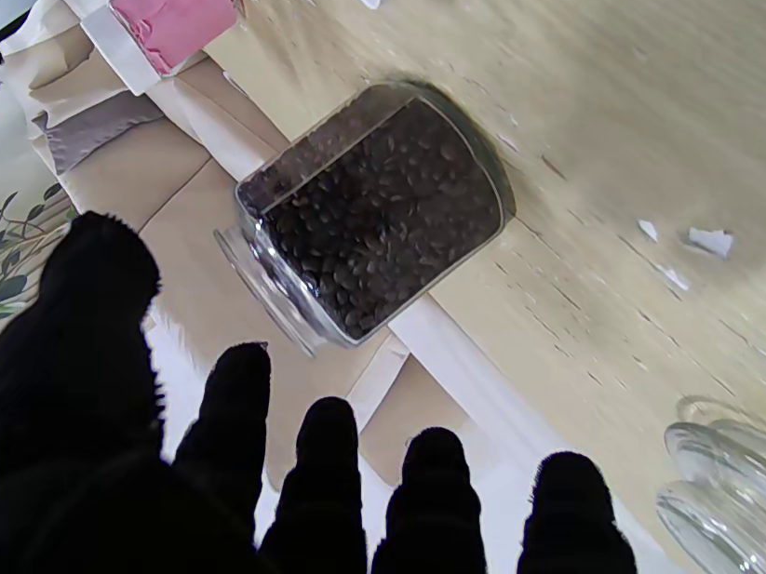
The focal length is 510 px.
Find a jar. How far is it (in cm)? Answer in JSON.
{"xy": [374, 210], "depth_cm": 25.4}
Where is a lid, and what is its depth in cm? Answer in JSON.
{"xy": [764, 489], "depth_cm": 20.1}
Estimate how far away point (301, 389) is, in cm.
58.1
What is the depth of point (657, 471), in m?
0.365
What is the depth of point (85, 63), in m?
1.010
